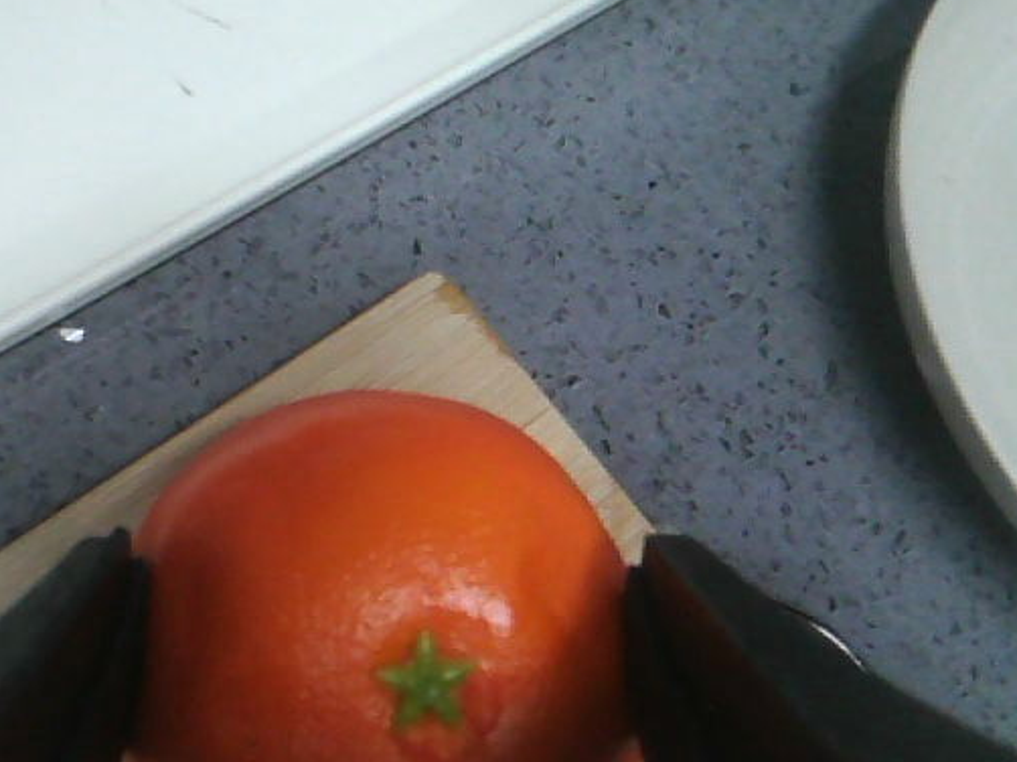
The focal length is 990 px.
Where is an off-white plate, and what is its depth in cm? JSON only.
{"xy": [973, 240], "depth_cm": 21.4}
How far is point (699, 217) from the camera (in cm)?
21.4
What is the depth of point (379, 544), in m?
0.11
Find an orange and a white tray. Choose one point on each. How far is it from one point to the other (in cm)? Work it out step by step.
Orange: pixel (385, 645), depth ≈ 10.2 cm
White tray: pixel (3, 118), depth ≈ 19.7 cm
Offset in the image plane ≈ 10.9 cm
Depth offset = 19.7 - 10.2 = 9.5 cm
Straight-line distance = √(offset in the image plane² + depth offset²) = √(10.9² + 9.5²) = 14.5 cm
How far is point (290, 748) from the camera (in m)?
0.10
